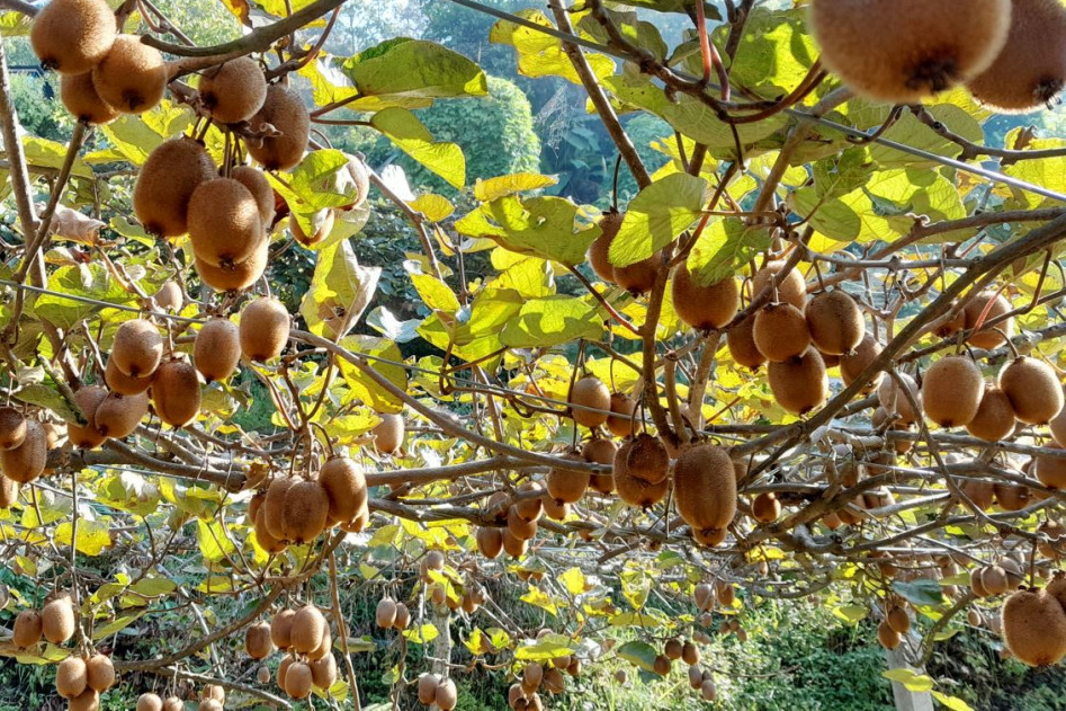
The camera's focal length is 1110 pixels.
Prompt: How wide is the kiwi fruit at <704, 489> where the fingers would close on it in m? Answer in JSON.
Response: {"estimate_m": 0.048}

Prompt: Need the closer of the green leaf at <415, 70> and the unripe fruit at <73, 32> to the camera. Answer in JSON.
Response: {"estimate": "unripe fruit"}

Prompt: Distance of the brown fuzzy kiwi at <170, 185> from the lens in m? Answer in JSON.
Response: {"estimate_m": 0.668}

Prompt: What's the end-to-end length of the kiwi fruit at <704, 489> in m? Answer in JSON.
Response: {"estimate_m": 0.073}

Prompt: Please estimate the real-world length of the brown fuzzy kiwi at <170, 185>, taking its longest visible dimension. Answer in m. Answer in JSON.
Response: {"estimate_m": 0.062}

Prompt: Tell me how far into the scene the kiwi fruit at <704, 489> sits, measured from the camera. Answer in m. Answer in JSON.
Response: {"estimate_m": 0.840}

